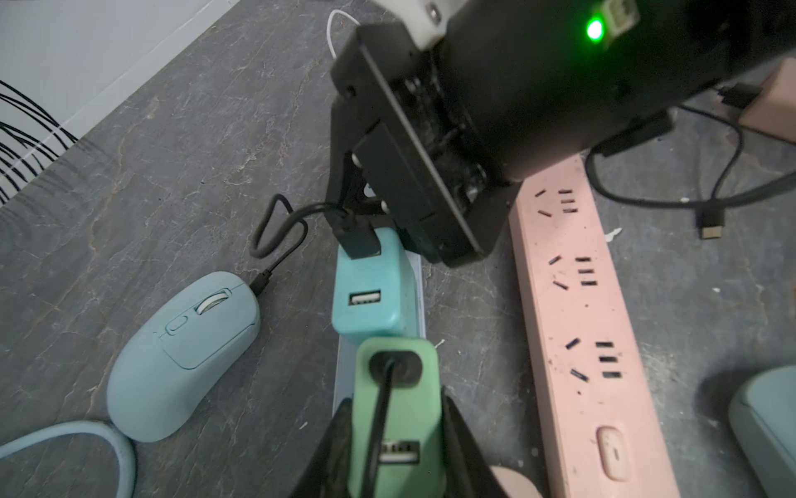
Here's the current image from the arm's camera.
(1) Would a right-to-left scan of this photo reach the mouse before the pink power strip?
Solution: No
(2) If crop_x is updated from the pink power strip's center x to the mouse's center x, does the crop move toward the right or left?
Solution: Left
